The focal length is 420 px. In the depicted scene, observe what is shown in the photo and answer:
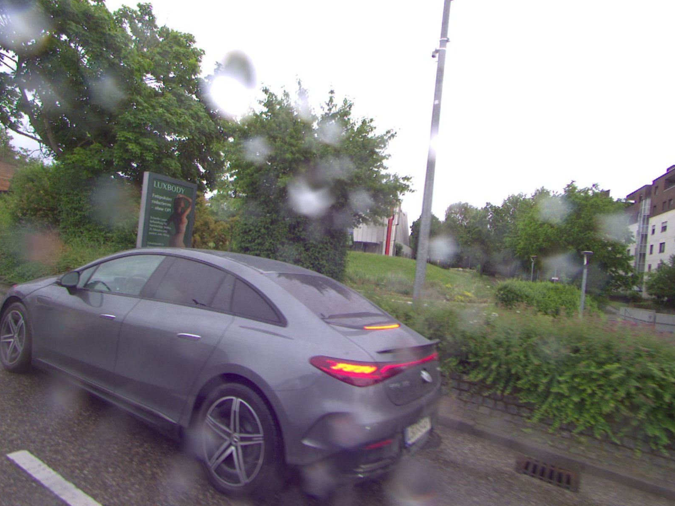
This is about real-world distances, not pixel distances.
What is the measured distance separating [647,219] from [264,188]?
73.3m

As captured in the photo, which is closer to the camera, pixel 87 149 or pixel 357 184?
pixel 357 184

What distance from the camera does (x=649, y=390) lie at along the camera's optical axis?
4196 millimetres

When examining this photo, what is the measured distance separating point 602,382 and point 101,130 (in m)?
14.3

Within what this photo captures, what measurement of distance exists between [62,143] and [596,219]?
39.7 meters

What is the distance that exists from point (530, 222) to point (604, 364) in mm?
42394

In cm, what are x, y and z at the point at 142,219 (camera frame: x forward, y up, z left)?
(942, 73, 445)

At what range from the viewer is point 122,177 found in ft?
40.2

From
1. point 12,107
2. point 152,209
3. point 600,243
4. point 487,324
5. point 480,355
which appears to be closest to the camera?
point 480,355

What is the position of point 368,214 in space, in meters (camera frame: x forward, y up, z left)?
(8.68, 0.76, -0.64)

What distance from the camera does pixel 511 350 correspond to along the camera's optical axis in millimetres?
4849

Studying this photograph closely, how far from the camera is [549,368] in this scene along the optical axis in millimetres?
4692

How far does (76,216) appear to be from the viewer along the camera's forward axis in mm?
12098

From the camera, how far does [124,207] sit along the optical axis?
38.3ft

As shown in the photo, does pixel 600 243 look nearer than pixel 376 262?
Yes

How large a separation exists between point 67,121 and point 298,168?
9.19 m

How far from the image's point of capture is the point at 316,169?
322 inches

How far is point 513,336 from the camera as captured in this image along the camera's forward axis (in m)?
4.87

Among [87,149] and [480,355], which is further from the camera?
[87,149]

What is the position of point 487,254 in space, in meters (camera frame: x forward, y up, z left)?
(79.79, -0.20, -28.54)

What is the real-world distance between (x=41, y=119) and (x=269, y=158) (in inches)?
401

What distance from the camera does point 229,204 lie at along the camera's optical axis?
76.9 ft

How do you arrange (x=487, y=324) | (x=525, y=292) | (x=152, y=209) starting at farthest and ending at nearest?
(x=525, y=292)
(x=152, y=209)
(x=487, y=324)
